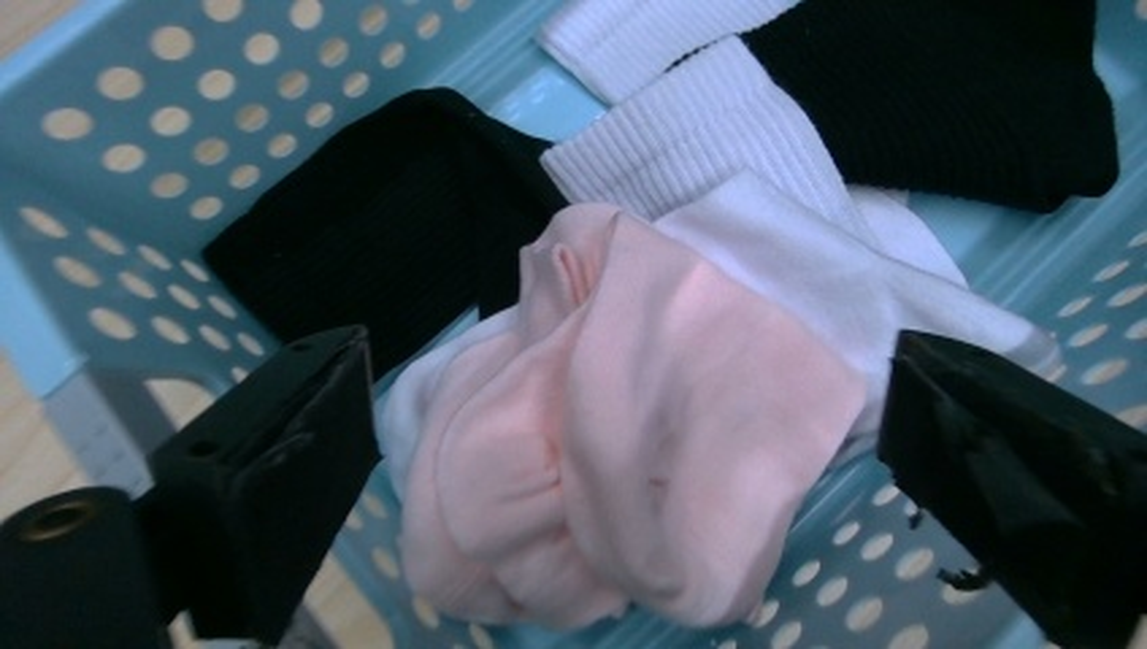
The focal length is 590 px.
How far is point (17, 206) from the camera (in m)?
0.126
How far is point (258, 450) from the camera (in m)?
0.066
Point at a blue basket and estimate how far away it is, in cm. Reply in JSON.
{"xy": [174, 101], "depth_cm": 14.8}
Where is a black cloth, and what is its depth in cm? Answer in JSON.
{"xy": [377, 242], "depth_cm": 18.9}
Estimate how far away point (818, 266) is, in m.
0.152
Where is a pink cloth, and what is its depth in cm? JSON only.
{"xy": [639, 420], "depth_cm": 14.2}
